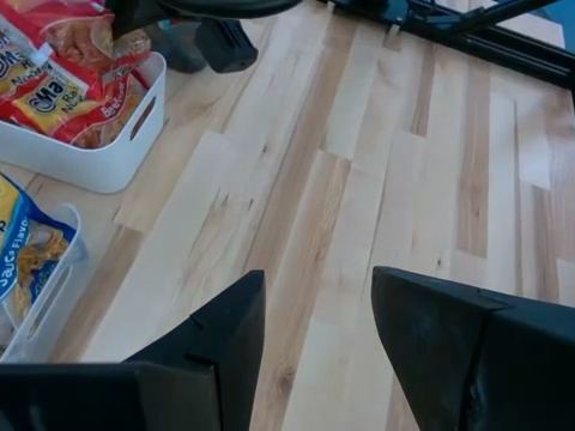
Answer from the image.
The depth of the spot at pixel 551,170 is 0.545 m.
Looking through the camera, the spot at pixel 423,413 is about 0.076 m away.
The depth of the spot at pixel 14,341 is 0.254 m.
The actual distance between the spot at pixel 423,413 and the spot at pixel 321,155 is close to 0.414 m.
